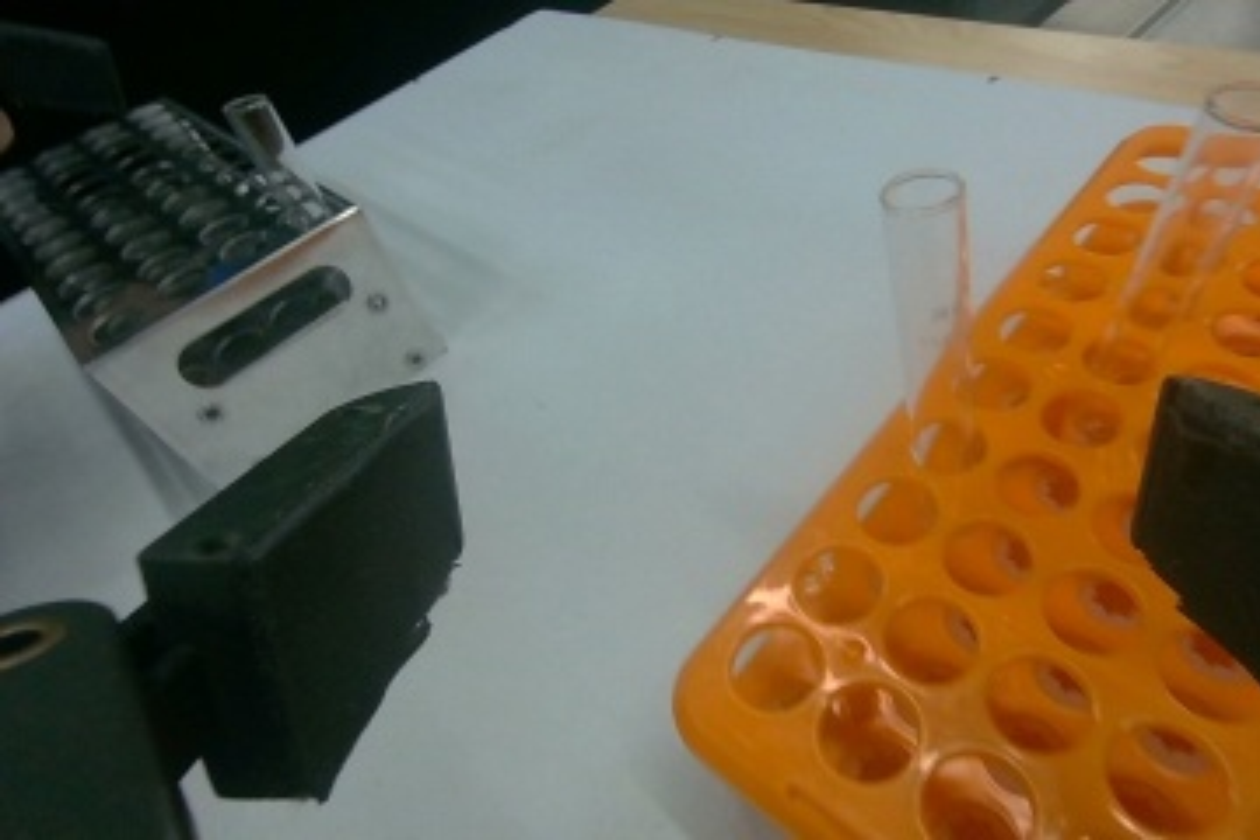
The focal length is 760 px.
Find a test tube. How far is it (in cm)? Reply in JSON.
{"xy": [939, 250], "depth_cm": 14.1}
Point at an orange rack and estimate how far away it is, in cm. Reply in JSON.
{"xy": [957, 680], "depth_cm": 14.5}
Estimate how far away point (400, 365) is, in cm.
31.6
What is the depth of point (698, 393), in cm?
28.2
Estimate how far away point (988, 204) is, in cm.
32.1
